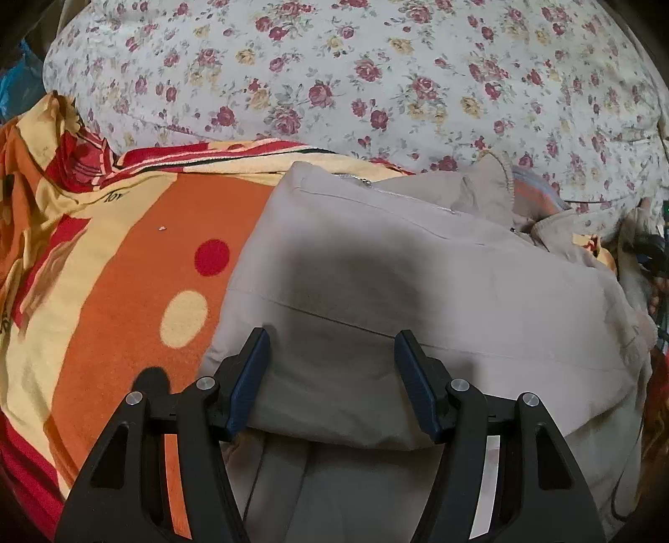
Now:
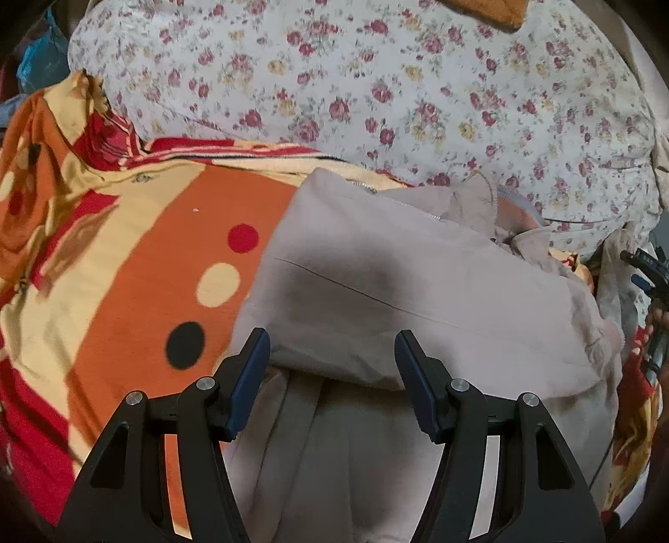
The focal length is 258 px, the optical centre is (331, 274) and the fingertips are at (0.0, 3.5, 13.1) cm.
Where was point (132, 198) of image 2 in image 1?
[99, 221]
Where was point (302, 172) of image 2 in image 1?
[282, 170]
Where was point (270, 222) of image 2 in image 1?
[243, 233]
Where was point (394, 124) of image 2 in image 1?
[385, 104]
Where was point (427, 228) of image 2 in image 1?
[436, 222]
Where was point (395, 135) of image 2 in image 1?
[389, 117]
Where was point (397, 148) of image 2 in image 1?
[392, 131]
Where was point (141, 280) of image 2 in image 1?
[106, 316]
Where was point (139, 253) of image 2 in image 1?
[103, 285]
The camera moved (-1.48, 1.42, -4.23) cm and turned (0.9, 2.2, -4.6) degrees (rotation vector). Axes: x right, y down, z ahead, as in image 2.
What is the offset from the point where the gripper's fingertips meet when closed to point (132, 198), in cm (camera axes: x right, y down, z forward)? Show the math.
In image 1: (99, 221)
Lens distortion: too large to triangulate
Estimated depth ≈ 21.0 cm
Right of the camera ≈ -21.6 cm
Down from the camera ≈ -8.2 cm
From the fingertips = (right, down, depth) - fingertips = (-21.6, -8.2, 21.0) - (0.0, 3.5, 13.1) = (-21.6, -11.7, 7.9) cm
Would closing now pinch that exact spot? no
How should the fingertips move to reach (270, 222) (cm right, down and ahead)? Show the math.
In image 1: (243, 233)
Lens distortion: small
With the camera's turn undone = (243, 233) rotated by (-0.9, -2.2, 4.6) degrees = (236, 229)
Disparity in x = 236 - 270 = -34 px
Pixels from centre = 236 - 331 = -95 px
Depth = (focal length × move right - pixels from centre × move ahead) / disparity = (258 × (-1.48) - (-95) × (-4.23)) / (-34) = (-381.84 - 401.85) / (-34) = -783.69 / (-34) = 23.0 cm
Right of the camera ≈ -5.6 cm
Down from the camera ≈ -4.8 cm
From the fingertips = (right, down, depth) - fingertips = (-5.6, -4.8, 23.0) - (0.0, 3.5, 13.1) = (-5.6, -8.3, 9.9) cm
Would closing now pinch that exact spot? no
